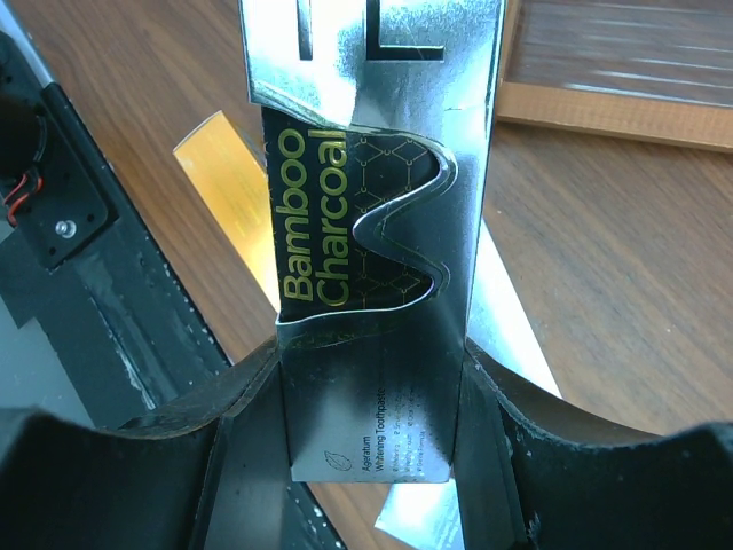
the surface at (565, 170) camera distance (metres): 0.269
the surface at (537, 473) depth estimate (metres): 0.061
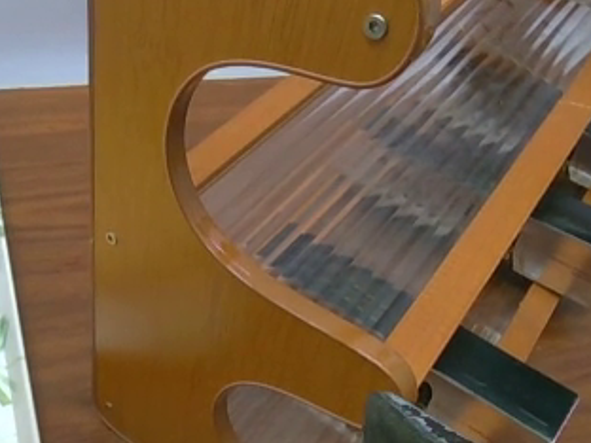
the surface at (379, 364) camera distance (metres): 0.261
the surface at (296, 23) depth estimate (metres): 0.205
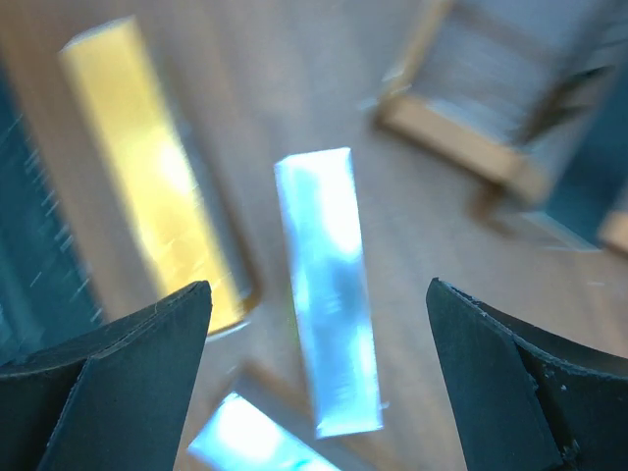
the surface at (410, 167) camera distance (metres): 0.270
the surface at (386, 17) depth estimate (metres): 0.267
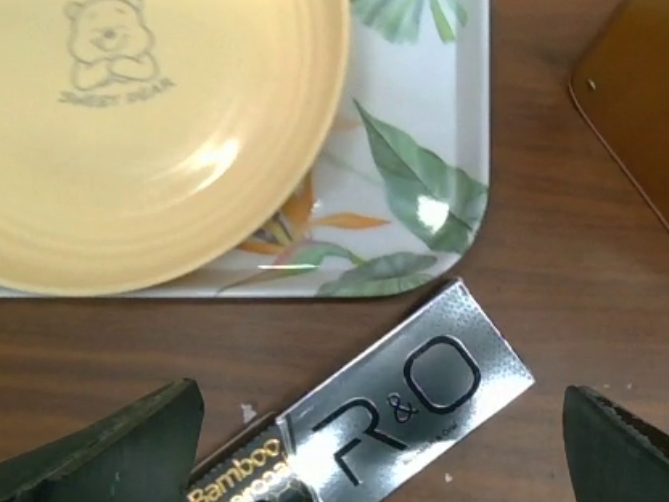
the surface at (267, 477) camera distance (metres): 0.221
the surface at (253, 361) depth estimate (metres): 0.264
